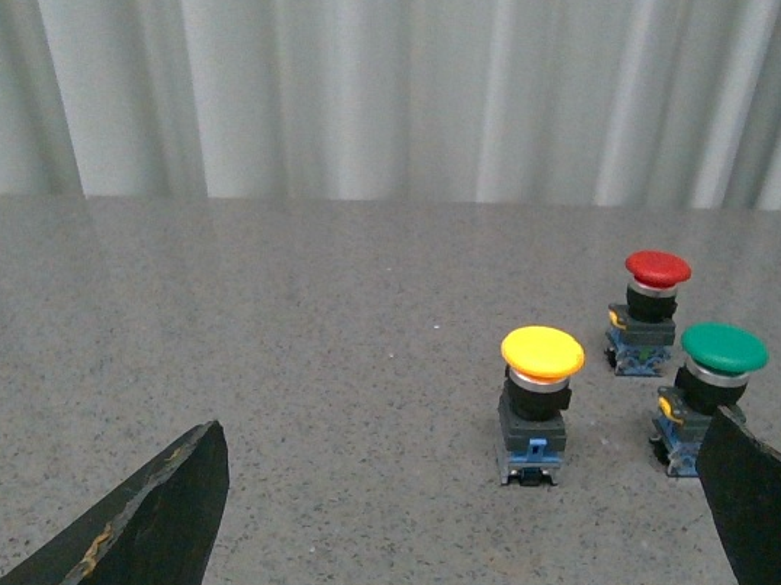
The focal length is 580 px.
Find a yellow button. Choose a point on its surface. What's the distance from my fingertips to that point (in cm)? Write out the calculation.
Where the fingertips would meet: at (452, 435), depth ≈ 10.2 cm
Yellow button: at (545, 354), depth ≈ 26.6 cm
Ahead = object depth - fingertip depth = 26.6 - 10.2 = 16.4 cm
Right of the fingertips ≈ 5.7 cm
Down from the fingertips ≈ -0.2 cm
Total distance = sqrt(ahead^2 + right^2 + down^2) = sqrt(16.4^2 + 5.7^2 + (-0.2)^2) = 17.4 cm
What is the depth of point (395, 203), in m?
0.657
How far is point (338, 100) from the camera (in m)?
0.623
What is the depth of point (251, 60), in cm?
61.6
